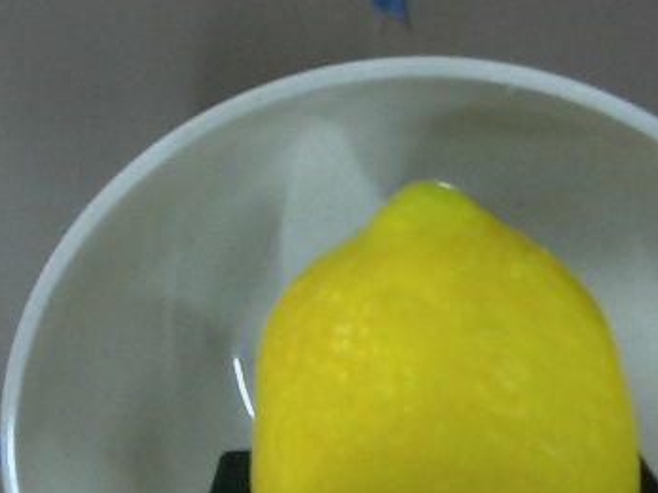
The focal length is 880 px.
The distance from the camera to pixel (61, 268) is 15.2 centimeters.
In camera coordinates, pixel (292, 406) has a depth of 13.2 centimeters.
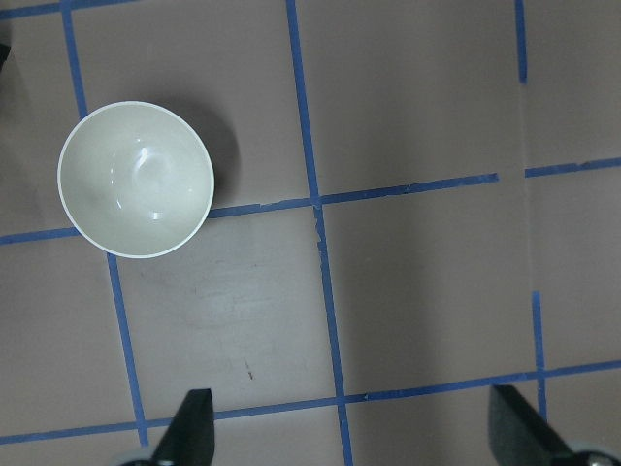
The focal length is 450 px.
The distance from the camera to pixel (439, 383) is 53.9 centimeters.
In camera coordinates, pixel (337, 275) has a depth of 52.0 centimeters.
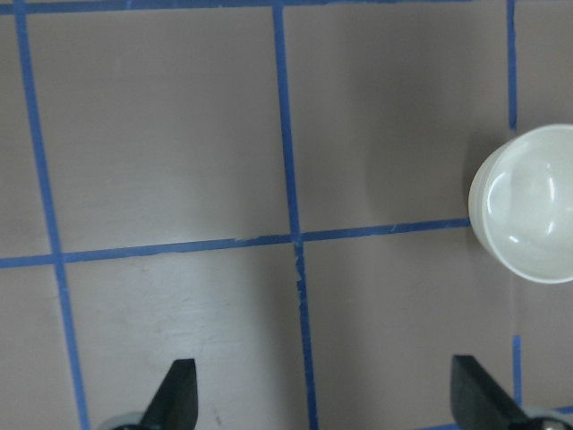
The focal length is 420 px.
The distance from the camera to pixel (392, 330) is 45.6 centimeters.
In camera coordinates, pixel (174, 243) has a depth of 42.2 centimeters.
